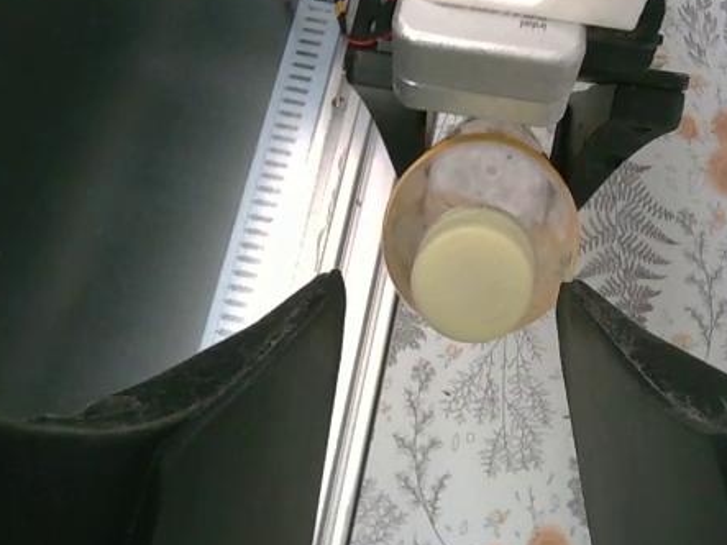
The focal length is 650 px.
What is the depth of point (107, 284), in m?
0.462
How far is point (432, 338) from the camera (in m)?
0.479
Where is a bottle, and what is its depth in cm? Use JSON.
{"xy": [424, 204], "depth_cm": 18.2}
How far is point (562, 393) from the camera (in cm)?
47.8
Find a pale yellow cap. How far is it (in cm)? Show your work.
Position in the image: (480, 273)
Opposite edges: (472, 206), (472, 342)
Size in the image = 342 - 206 = 136 px
Real size: about 3.3 cm
Distance from the camera = focal length * real size / size in the image = 650 * 3.3 / 136 = 15.8 cm
